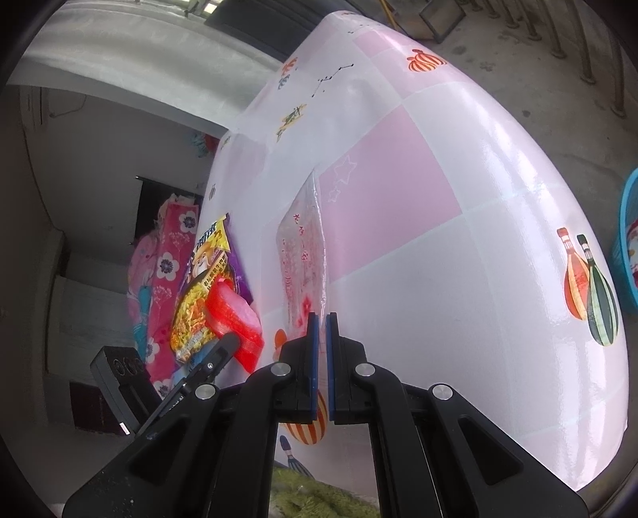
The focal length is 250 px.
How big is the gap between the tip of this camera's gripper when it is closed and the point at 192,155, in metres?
2.240

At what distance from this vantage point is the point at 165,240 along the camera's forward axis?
1.865 metres

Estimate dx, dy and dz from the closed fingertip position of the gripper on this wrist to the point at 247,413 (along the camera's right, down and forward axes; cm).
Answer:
(-2.3, 0.6, -7.2)

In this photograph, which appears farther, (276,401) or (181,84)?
(181,84)

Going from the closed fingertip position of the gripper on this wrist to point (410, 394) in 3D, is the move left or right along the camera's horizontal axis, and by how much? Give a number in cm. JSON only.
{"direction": "right", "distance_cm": 2.7}

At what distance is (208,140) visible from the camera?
1.260 metres

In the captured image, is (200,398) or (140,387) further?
(140,387)

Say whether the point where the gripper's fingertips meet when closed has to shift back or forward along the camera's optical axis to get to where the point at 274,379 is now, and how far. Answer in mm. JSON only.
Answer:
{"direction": "back", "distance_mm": 56}

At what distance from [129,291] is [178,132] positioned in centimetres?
161.1

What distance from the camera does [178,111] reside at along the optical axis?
0.641m

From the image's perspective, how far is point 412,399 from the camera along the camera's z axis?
6.8 cm

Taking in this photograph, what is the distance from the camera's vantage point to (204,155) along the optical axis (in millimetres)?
1463

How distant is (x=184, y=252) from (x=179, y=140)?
99.6 centimetres

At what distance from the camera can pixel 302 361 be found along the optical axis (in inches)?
3.47

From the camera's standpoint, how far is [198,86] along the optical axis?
65.9 centimetres

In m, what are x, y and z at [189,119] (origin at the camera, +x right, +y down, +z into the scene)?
(-0.494, -0.520, 0.686)

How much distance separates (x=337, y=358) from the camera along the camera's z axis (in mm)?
88

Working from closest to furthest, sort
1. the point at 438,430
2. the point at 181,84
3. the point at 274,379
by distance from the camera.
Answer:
1. the point at 438,430
2. the point at 274,379
3. the point at 181,84

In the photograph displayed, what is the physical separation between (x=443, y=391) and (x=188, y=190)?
2.706 meters

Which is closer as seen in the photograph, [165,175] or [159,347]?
[159,347]

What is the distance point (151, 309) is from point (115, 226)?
196.0 cm

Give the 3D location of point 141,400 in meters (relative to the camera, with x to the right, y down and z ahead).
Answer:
(-0.150, 0.113, 0.135)

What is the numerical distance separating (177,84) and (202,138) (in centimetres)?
70.5

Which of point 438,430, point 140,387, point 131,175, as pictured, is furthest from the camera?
point 131,175

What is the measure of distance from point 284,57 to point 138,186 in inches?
87.51

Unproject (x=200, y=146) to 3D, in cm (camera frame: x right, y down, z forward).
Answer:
(-81.7, -75.6, 134.1)

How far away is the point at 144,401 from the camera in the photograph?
0.449 ft
